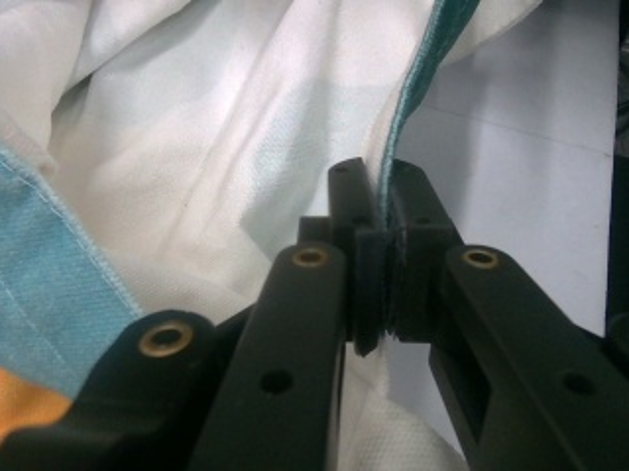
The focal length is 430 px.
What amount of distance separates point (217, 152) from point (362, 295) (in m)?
0.118

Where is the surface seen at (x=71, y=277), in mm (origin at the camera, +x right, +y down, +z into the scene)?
(-67, 12, 122)

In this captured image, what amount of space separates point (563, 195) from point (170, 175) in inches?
6.78

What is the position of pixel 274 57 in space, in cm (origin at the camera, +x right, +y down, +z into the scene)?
(-1.7, -7.5, 18.2)

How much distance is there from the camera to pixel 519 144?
0.196 m

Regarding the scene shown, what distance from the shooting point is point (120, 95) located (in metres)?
0.197

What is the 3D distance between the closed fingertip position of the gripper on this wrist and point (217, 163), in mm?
93

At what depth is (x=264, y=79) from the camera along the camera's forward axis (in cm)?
18.2

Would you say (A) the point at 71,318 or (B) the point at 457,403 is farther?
(A) the point at 71,318

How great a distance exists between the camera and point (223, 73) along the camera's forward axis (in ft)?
0.664

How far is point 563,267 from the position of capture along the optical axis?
17.2 cm

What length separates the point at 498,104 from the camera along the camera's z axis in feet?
0.671

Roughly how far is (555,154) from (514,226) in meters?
0.046

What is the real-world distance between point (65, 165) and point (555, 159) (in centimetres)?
21.9

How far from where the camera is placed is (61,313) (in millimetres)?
121

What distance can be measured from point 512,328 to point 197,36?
201 mm

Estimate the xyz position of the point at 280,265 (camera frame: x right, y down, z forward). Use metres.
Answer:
(-0.006, 0.006, 0.078)

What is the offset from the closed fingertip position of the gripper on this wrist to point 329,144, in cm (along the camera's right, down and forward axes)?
(-0.6, -3.3, 6.7)

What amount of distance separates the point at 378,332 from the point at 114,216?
0.130m

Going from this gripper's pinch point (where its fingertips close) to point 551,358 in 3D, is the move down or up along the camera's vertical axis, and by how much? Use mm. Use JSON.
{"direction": "down", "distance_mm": 21}

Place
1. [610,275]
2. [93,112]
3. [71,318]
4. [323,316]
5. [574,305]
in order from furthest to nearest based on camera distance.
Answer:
[610,275]
[93,112]
[574,305]
[71,318]
[323,316]

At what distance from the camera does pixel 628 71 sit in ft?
3.175

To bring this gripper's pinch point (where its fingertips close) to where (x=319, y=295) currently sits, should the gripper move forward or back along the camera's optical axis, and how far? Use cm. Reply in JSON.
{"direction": "back", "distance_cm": 3.7}

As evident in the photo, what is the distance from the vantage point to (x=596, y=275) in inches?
6.72

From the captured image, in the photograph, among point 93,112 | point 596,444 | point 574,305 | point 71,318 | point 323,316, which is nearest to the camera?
point 596,444

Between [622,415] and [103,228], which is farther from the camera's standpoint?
[103,228]

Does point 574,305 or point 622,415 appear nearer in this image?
point 622,415
